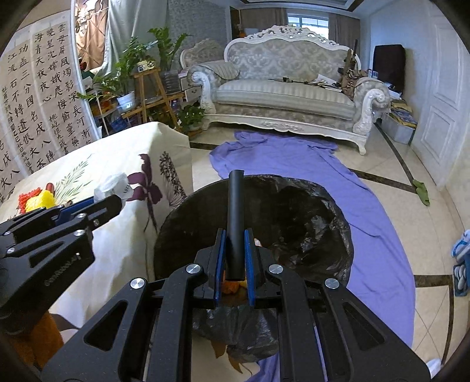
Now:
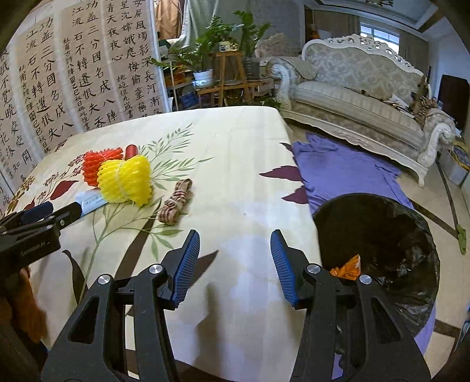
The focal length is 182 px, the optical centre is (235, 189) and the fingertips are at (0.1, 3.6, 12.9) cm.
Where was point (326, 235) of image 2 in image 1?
[206, 226]
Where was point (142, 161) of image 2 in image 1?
[45, 193]
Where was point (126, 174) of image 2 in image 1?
[37, 205]
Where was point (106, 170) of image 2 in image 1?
[29, 205]
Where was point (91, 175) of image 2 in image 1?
[24, 211]
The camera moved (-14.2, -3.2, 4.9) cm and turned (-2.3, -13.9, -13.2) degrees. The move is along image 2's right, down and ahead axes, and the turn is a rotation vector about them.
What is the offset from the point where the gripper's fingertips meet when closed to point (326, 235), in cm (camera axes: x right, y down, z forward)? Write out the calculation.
Match in image 1: (206, 226)
Lens distortion: too large to triangulate
Depth ≈ 27.6 cm
Right of the camera ≈ 15.5 cm
Down from the camera ≈ 7.8 cm
From the fingertips = (right, down, depth) - fingertips = (15.5, 7.8, 27.6) - (0.1, 3.6, 12.9) = (15.4, 4.2, 14.7) cm
Between the fingers? no
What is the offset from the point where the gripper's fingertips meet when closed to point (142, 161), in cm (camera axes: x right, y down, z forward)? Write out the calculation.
Match in image 1: (45, 193)
Lens distortion: too large to triangulate
Depth ≈ 17.1 cm
Right of the camera ≈ -9.7 cm
Down from the camera ≈ -3.0 cm
From the fingertips = (right, down, depth) - fingertips = (-9.7, -3.0, 17.1) - (0.1, 3.6, 12.9) = (-9.8, -6.6, 4.2) cm
Between the fingers? no
